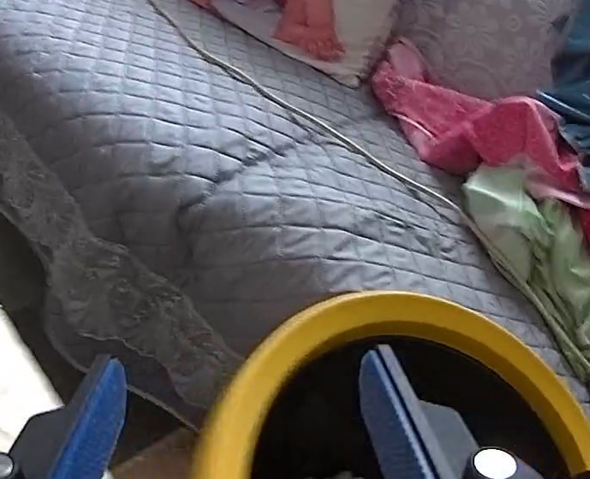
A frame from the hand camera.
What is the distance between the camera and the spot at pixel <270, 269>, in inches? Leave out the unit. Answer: 19
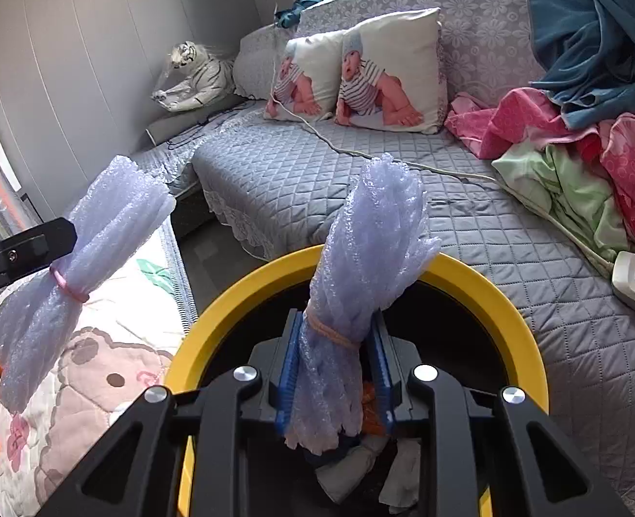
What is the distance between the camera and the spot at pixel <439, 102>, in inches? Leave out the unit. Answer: 26
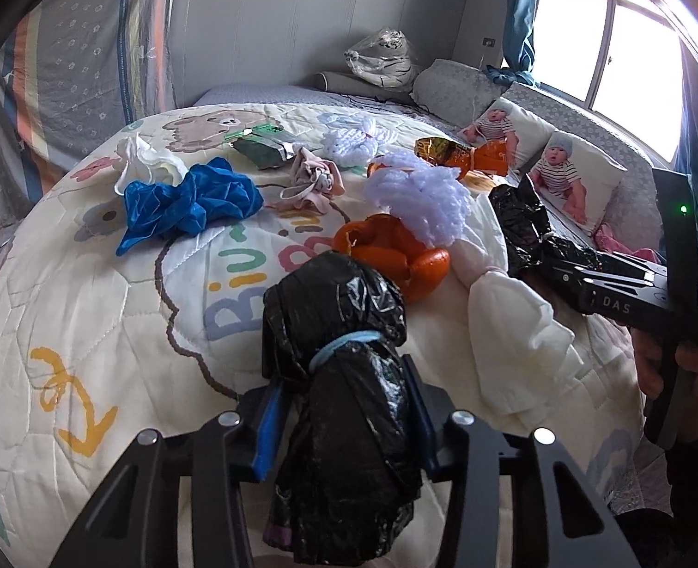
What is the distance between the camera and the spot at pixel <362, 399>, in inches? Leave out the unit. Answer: 3
